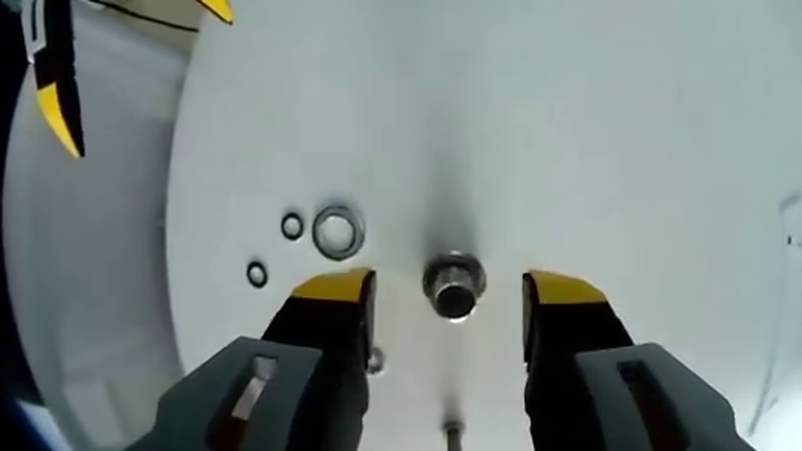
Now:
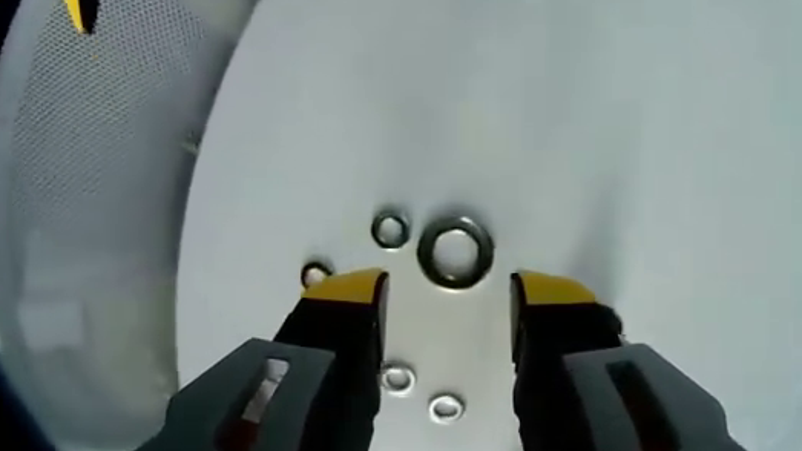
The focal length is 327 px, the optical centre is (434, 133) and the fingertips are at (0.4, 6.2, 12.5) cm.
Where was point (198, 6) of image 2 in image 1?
[140, 104]
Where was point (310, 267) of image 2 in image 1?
[251, 267]
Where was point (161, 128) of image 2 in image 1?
[133, 210]
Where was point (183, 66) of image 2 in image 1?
[140, 156]
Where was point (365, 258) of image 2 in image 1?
[282, 250]
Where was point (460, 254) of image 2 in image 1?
[341, 234]
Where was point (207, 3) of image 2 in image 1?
[144, 100]
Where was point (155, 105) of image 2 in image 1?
[125, 192]
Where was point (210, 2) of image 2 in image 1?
[146, 98]
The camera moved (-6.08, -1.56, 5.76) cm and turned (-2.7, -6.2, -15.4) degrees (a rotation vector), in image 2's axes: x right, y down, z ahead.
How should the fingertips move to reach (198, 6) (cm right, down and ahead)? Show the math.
Same point in image 1: (140, 104)
Lens distortion: too large to triangulate
Depth ≈ 16.8 cm
Right of the camera ≈ -16.1 cm
Down from the camera ≈ -8.6 cm
From the fingertips = (right, down, depth) − fingertips = (-16.1, -8.6, 16.8) − (0.4, 6.2, 12.5) = (-16.5, -14.8, 4.3) cm
Between the fingers? no
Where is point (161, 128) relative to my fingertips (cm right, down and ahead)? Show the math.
Same point in image 1: (133, 210)
Lens distortion: too large to triangulate
Depth ≈ 16.3 cm
Right of the camera ≈ -18.3 cm
Down from the camera ≈ -0.3 cm
From the fingertips = (right, down, depth) − fingertips = (-18.3, -0.3, 16.3) − (0.4, 6.2, 12.5) = (-18.7, -6.5, 3.8) cm
Between the fingers? no
